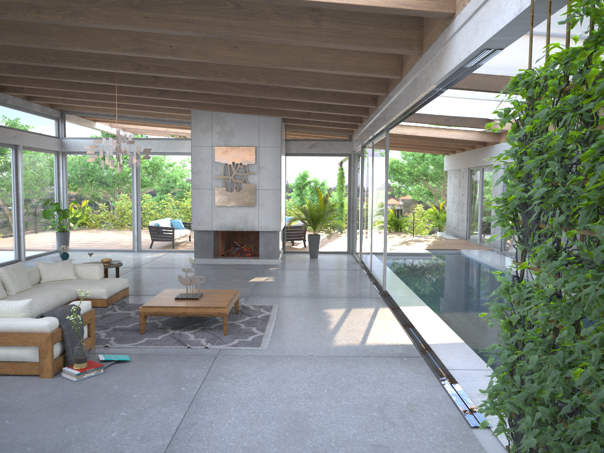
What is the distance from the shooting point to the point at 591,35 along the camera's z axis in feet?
6.96

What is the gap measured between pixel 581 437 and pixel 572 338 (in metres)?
0.40

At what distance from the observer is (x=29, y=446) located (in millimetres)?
3528

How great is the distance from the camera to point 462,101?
1059 cm

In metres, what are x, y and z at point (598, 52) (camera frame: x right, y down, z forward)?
(1.02, -0.60, 1.80)

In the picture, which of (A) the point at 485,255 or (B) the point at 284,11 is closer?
(B) the point at 284,11

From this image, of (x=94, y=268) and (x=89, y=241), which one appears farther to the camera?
(x=89, y=241)

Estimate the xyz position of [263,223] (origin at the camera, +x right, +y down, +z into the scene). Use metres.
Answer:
(-0.87, -0.07, 11.95)

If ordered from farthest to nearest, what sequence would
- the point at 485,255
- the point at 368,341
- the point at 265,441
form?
1. the point at 485,255
2. the point at 368,341
3. the point at 265,441

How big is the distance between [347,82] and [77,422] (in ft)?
18.6

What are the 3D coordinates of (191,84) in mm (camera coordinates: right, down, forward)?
(-1855, -2393, 8823)

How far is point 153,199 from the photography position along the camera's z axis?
1409 cm

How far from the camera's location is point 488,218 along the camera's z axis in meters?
2.84

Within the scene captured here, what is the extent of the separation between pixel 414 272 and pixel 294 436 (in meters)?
8.10

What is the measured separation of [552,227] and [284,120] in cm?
1023

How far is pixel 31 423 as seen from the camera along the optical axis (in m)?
3.87

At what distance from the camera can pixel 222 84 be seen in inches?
347

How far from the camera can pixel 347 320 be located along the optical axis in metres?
6.96

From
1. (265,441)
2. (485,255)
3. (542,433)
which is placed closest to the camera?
(542,433)

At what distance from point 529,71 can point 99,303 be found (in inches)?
261

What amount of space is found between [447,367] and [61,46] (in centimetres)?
587

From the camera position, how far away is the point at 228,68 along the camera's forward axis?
7.64 metres

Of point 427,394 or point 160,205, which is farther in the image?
point 160,205
